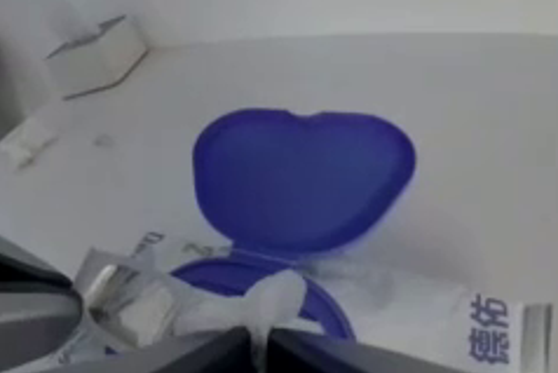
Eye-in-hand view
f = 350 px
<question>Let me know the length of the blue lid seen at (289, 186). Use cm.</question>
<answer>9.8</answer>
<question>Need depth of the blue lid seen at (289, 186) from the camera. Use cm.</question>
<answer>16.5</answer>
